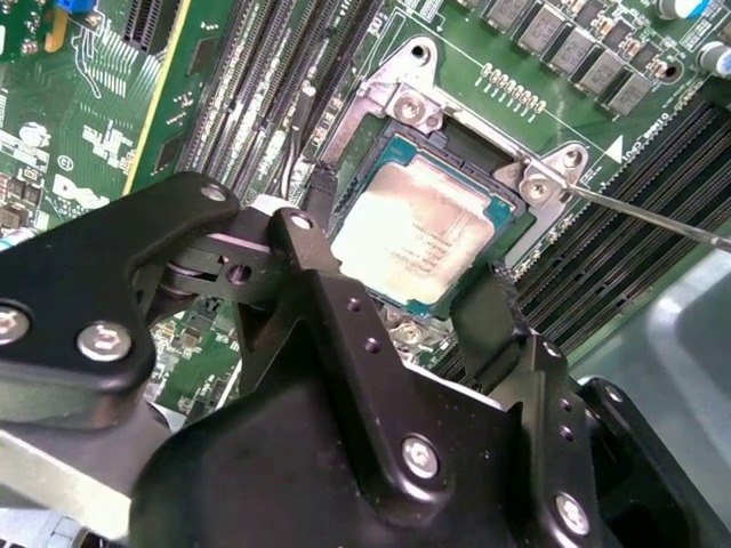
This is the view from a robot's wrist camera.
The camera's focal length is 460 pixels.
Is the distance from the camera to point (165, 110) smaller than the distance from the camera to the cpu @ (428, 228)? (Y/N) Y
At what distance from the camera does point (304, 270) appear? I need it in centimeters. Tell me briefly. Point (304, 270) appears at a camera distance of 9.4 cm.
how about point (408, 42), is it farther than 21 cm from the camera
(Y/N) N
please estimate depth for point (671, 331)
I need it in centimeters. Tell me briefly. The range from the camera to point (671, 331) is 15.6 cm.
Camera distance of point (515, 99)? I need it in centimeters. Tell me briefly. The camera sees point (515, 99) at a depth of 12.9 cm.
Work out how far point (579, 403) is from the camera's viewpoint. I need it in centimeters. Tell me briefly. The range from the camera to point (579, 403) is 9.7 cm.
